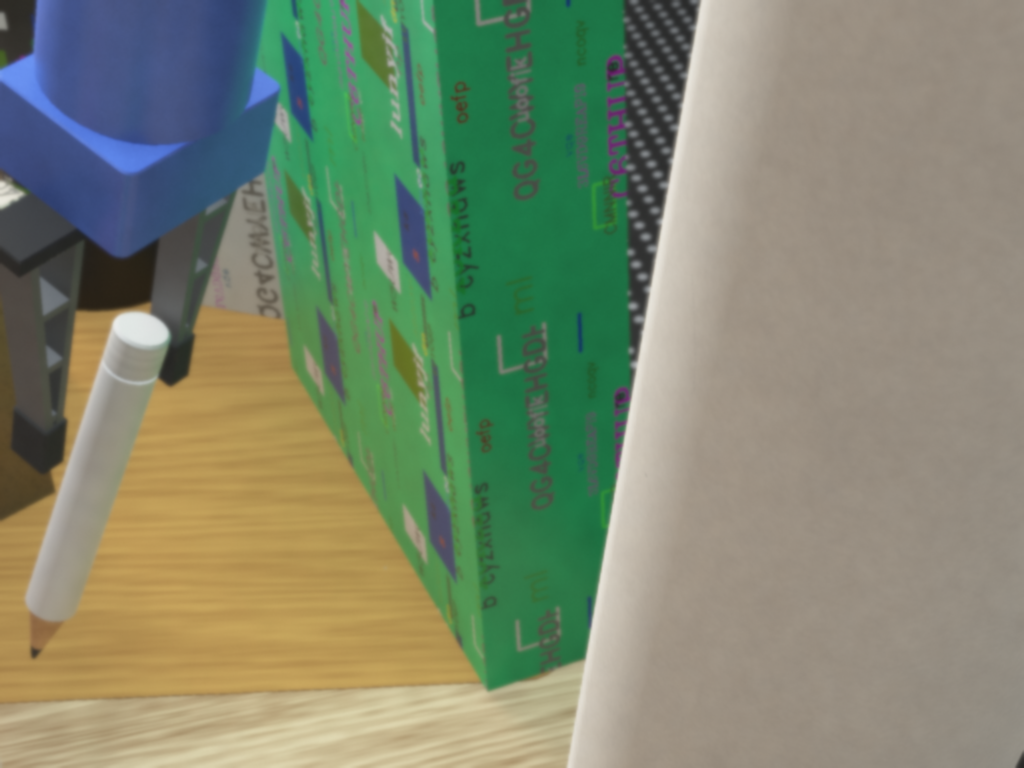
1. is pixel (131, 430) further away than 140 cm from cam
nope
2. is the marker at (95, 471) further away than 49 cm from cam
yep
3. is pixel (551, 231) further away than 90 cm from cam
nope
4. is pixel (377, 188) further away than 30 cm from cam
yep
5. is pixel (548, 455) further away than 30 cm from cam
yep
6. is pixel (976, 479) further away than 9 cm from cam
yep
7. Which is nearer to us in this shot, pixel (967, 493) or pixel (636, 326)?
pixel (967, 493)
8. What's the spatial distance between pixel (967, 493) and the marker at (95, 471) (centimeters)? Number only.
48.2
